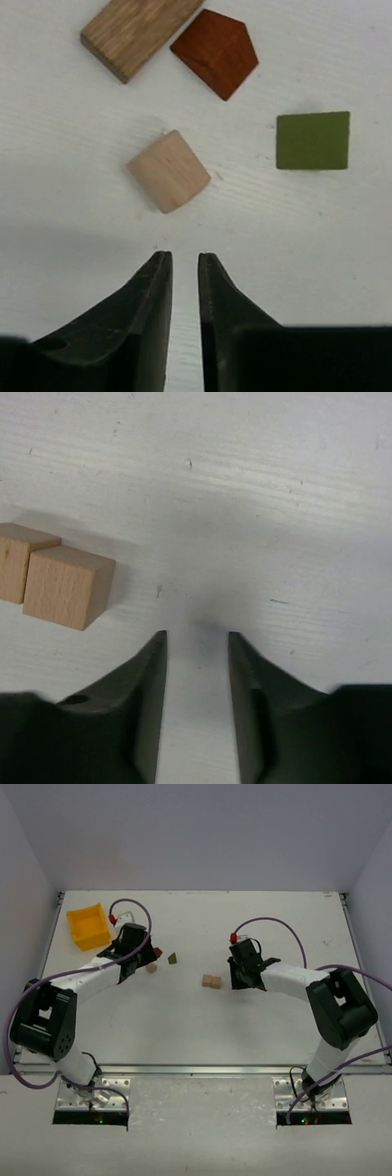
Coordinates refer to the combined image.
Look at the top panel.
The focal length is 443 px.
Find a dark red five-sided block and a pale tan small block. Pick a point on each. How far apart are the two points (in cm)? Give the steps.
Dark red five-sided block: at (217, 52), depth ≈ 20.8 cm
Pale tan small block: at (167, 170), depth ≈ 19.6 cm
Difference in the image plane ≈ 6.1 cm
Depth difference = 20.8 - 19.6 = 1.2 cm
Straight-line distance = sqrt(difference in the image plane^2 + depth difference^2) = sqrt(6.1^2 + 1.2^2) = 6.2 cm
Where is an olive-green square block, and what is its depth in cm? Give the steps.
Location: (311, 139)
Edge pixels: (276, 141), (348, 141)
Apparent size = 348 - 276 = 72 px
Actual size ≈ 3.8 cm
Depth = focal length * actual size / apparent size = 443 * 3.8 / 72 = 23.4 cm
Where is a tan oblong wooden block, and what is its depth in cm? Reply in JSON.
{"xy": [144, 13], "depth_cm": 20.3}
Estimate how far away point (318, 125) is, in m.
0.226
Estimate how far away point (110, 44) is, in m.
0.200
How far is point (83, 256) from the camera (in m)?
0.216
